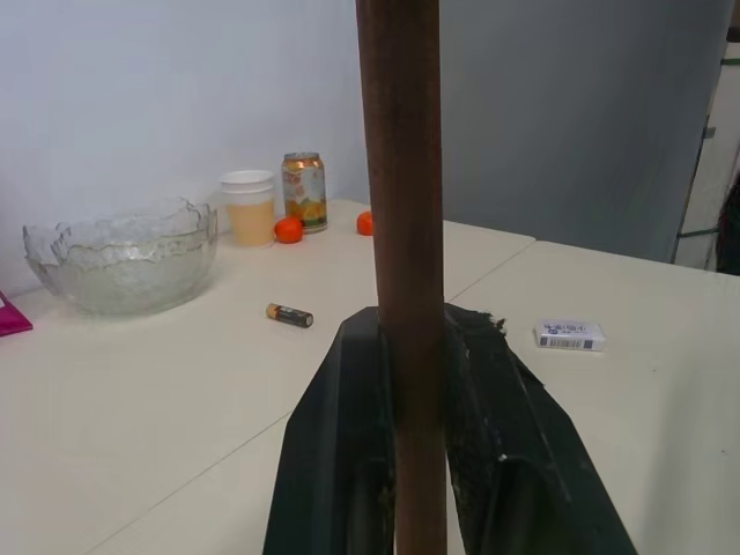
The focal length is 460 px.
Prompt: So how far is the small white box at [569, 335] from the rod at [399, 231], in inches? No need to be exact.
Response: Roughly 14 inches.

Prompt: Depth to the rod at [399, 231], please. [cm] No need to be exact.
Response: 8 centimetres.

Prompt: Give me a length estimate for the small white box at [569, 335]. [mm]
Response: Best guess, 54 millimetres.

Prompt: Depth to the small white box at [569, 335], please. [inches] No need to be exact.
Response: Looks like 15 inches.

